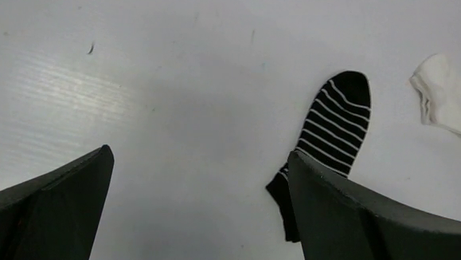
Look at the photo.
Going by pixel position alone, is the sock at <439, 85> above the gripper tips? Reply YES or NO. YES.
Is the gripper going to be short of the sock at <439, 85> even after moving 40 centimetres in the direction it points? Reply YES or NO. NO.
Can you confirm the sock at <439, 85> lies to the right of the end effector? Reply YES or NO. YES.
